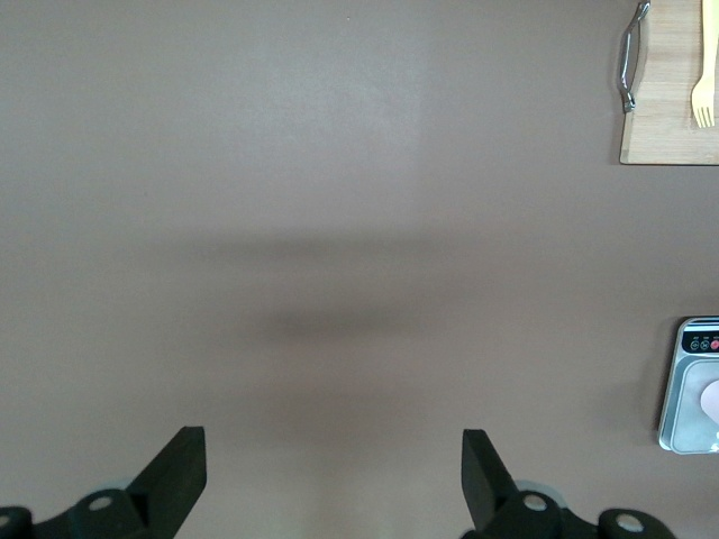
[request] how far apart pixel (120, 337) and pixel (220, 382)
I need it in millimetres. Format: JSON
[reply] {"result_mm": 136}
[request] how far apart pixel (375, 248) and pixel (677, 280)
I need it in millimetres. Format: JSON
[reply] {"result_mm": 411}
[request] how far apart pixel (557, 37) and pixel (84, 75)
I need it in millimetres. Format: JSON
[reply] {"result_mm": 526}
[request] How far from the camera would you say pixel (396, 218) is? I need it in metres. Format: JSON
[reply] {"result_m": 0.531}
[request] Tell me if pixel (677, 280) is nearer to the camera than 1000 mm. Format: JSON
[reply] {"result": true}
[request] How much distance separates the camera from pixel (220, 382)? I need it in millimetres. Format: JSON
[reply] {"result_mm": 567}
